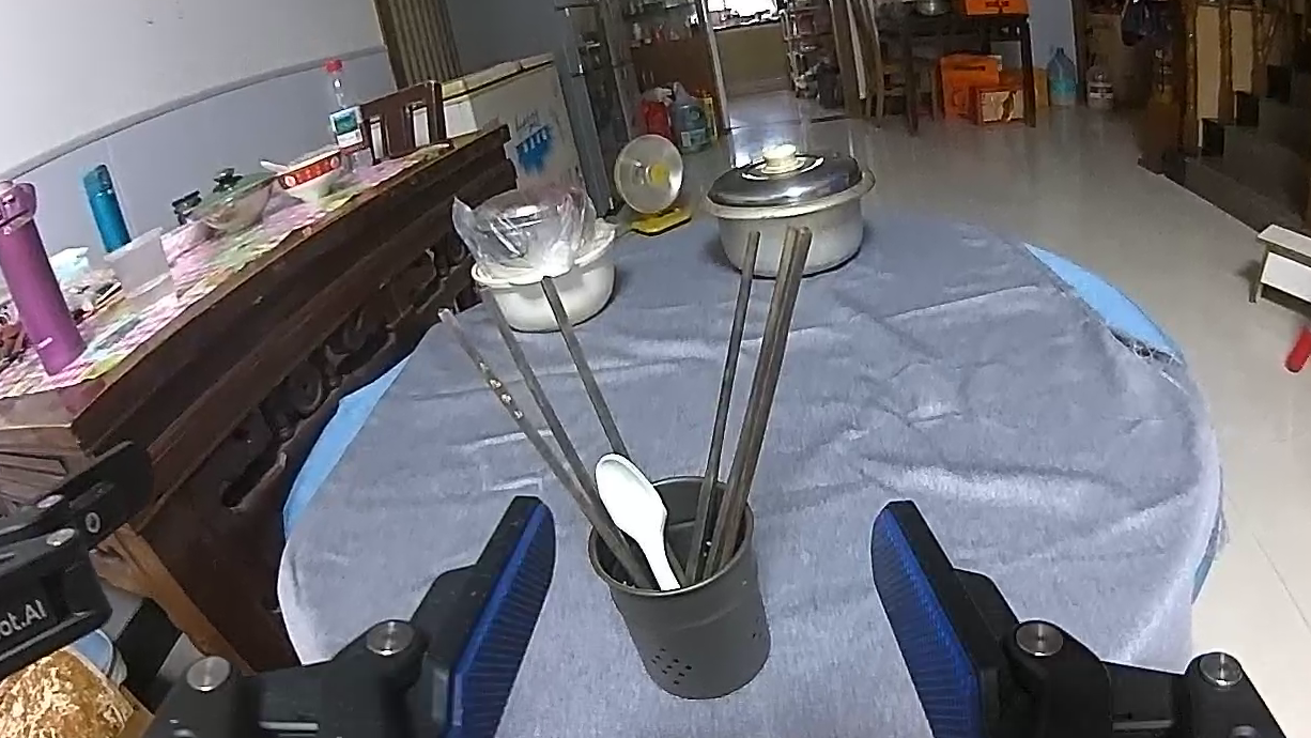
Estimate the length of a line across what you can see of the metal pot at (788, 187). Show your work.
Actual size ≈ 19.3 cm
Edges: (705, 199), (863, 224)
Size in pixels = √((863 − 705)² + (224 − 199)²) = 160 px
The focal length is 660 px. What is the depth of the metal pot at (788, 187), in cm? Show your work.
Depth = focal length × actual size ÷ size in pixels = 660 × 19.3 ÷ 160 = 79.6 cm
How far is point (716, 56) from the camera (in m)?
4.552
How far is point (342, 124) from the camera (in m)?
1.064
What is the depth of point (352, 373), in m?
0.711
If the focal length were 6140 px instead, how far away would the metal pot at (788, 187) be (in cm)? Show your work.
Depth = focal length × actual size ÷ size in pixels = 6140 × 19.3 ÷ 160 = 740.6 cm
